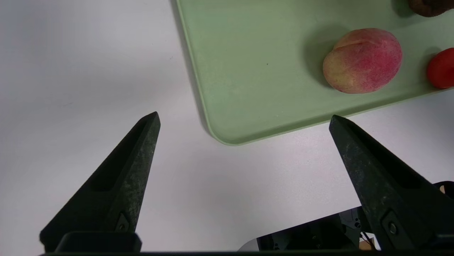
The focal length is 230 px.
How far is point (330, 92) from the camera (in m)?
0.296
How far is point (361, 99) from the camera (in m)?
0.304
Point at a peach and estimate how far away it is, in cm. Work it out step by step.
Location: (361, 63)
Edge pixels: (362, 29), (362, 92)
Size in the image = 92 - 29 = 63 px
True size ≈ 6.6 cm
Depth = focal length × true size / size in the image = 230 × 6.6 / 63 = 24.1 cm
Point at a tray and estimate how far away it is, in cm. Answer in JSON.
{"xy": [260, 41], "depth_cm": 27.4}
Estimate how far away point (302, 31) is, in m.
0.279
